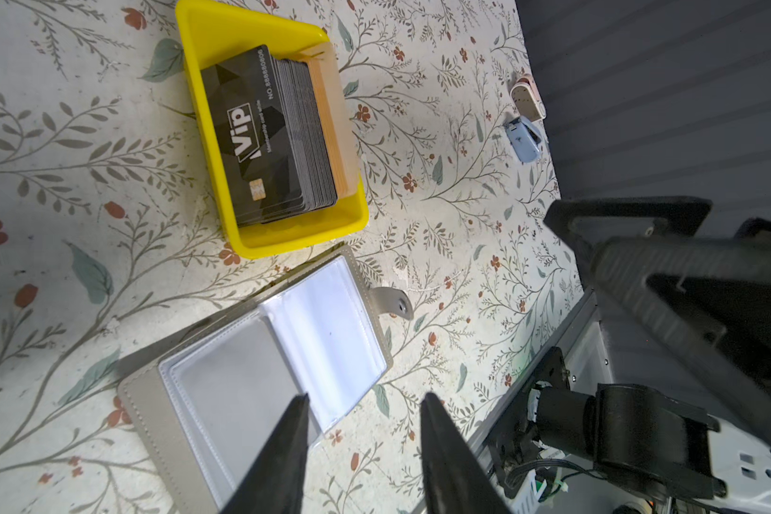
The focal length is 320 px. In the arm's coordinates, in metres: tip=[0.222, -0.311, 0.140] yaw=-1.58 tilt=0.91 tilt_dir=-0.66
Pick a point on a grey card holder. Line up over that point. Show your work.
Grey card holder: pixel (253, 378)
Where the gripper would land: (236, 363)
Error right in the image ≈ 0.011 m
Error up in the image ≈ -0.009 m
Image right, in the arm's axes = (cos(yaw), sin(yaw)) = (cos(-1.58), sin(-1.58)) = (-0.009, -1.000)
Image up, in the arm's axes = (-sin(yaw), cos(yaw)) = (1.000, -0.009)
Move = error right * image right + error up * image up = 0.011 * (-0.009, -1.000) + (-0.009) * (1.000, -0.009) = (-0.009, -0.011) m
Target = tip + move = (0.222, -0.311) + (-0.009, -0.011) = (0.213, -0.322) m
Distance to move = sqrt((-0.009)^2 + (-0.011)^2) = 0.014 m
Lined up to begin with (within 0.02 m)? 0.014 < 0.02, so yes
